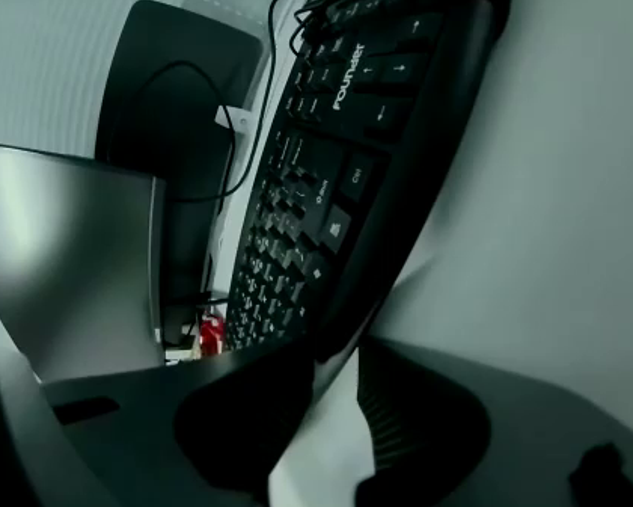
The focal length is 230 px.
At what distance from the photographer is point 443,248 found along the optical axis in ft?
0.273

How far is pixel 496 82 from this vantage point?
59 millimetres

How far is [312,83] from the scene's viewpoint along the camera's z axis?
114 millimetres

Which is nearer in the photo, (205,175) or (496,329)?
(496,329)

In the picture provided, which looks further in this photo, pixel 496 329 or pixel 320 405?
pixel 320 405

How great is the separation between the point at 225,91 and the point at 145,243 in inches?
10.90

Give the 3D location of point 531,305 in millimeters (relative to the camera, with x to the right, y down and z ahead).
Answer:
(68, 19, 56)

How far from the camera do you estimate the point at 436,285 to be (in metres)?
0.086

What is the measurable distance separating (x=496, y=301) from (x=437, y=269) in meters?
0.026

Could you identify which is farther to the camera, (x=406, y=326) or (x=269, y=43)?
(x=269, y=43)

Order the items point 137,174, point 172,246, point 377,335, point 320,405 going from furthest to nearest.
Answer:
point 172,246
point 137,174
point 320,405
point 377,335

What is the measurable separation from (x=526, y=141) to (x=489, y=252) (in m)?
0.042

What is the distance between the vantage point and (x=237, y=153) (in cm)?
38.9

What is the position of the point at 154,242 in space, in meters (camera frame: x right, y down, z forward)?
(-0.223, -0.011, 0.281)

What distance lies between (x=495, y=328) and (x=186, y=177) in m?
0.467

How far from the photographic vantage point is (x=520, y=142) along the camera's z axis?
56 millimetres

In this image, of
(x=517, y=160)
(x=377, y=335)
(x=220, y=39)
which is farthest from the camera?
(x=220, y=39)

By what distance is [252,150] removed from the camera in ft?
0.964

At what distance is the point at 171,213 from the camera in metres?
0.400

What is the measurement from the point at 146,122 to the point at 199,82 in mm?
110

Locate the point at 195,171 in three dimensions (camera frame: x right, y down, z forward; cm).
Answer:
(-22.7, -14.7, 38.1)

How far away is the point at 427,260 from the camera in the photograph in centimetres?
9.0

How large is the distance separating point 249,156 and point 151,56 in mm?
234
